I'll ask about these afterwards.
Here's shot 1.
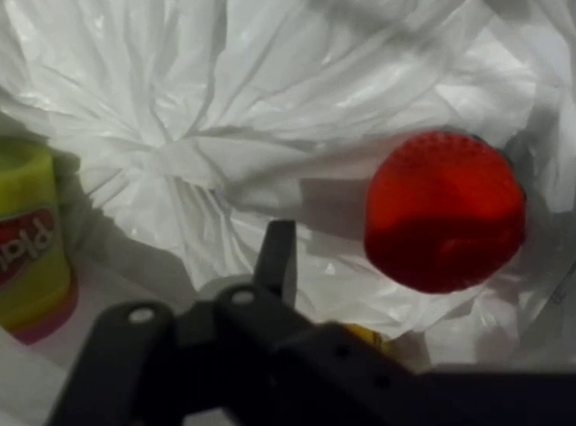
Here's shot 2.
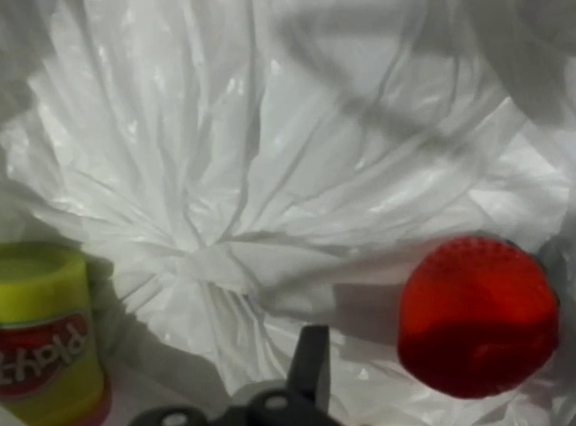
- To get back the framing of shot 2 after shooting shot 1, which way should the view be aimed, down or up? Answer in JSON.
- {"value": "up"}
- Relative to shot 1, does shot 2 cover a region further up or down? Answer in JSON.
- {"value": "up"}
